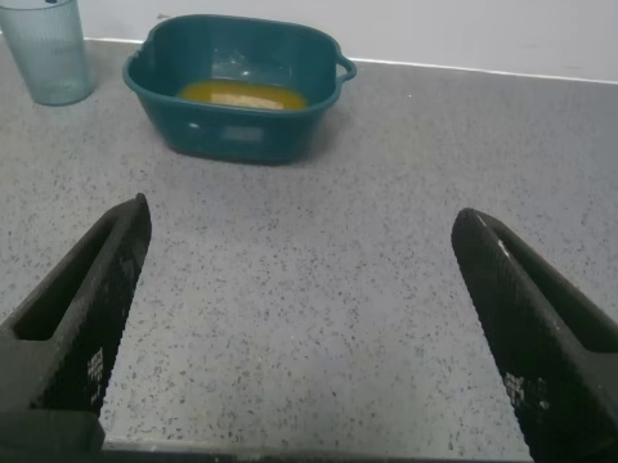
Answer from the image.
How far away does the basin at 237,129 sit from the point where this was shot in millimeters? A rough figure will do. Reply in plain English.
The basin at 237,129 sits 375 mm from the camera.
How far away does the liquid at 241,94 sit from the point where this was shot in millimeters? A rough figure will do. Reply in plain English.
The liquid at 241,94 sits 515 mm from the camera.
How far away does the cup at 46,48 sit from the point where this was shot in millimeters? A rough figure will do. Reply in plain English.
The cup at 46,48 sits 415 mm from the camera.
How far away does point 344,416 sit from the point where this was shot in millimeters? A rough figure will do. Reply in plain English.
Point 344,416 sits 264 mm from the camera.
How far away does point 283,351 sit from the point where this was shot in millimeters? A rough figure will do. Reply in plain English.
Point 283,351 sits 288 mm from the camera.
How far away does point 576,72 sit from the point where this was shot in millimeters? A rough figure will do. Reply in plain English.
Point 576,72 sits 678 mm from the camera.
which is deeper point 410,22 or point 195,181
Reply in plain English.
Checking point 410,22 against point 195,181, the farther from the camera turns out to be point 410,22.
